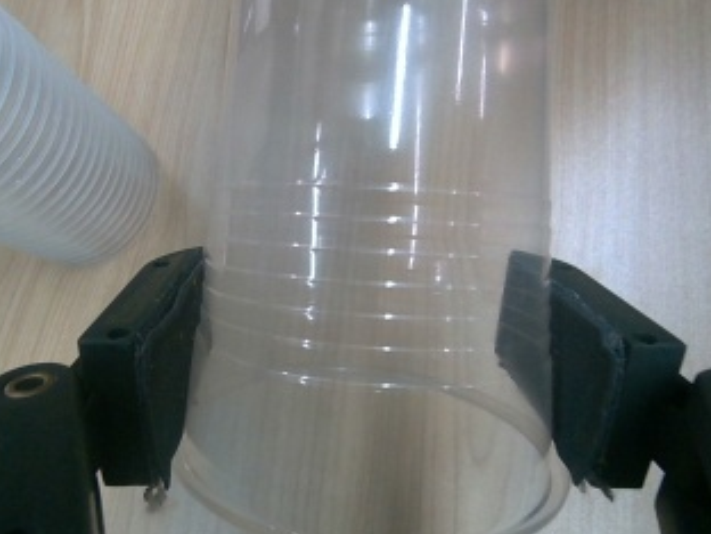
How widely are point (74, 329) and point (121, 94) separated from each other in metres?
0.12

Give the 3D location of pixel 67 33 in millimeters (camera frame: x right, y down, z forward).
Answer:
(-154, -125, 251)

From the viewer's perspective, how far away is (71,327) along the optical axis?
8.07 inches

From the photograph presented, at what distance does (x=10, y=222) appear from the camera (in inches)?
6.37

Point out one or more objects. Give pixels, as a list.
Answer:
- clear cup (374, 338)

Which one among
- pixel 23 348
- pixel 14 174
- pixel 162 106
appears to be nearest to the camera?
pixel 14 174

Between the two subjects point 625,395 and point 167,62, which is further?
point 167,62

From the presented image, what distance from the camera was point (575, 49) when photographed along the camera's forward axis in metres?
0.21

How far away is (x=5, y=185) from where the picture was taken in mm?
147

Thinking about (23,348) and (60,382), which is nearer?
(60,382)

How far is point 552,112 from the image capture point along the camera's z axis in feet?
0.66

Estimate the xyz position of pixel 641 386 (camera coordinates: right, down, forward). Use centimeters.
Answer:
(3.8, 1.6, 7.0)

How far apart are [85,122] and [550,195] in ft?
0.56

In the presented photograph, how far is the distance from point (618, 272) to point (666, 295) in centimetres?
1.7

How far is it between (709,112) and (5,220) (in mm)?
256

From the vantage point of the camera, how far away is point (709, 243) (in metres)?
0.18

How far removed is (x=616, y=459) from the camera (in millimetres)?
76

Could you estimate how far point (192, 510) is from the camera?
17.9 cm
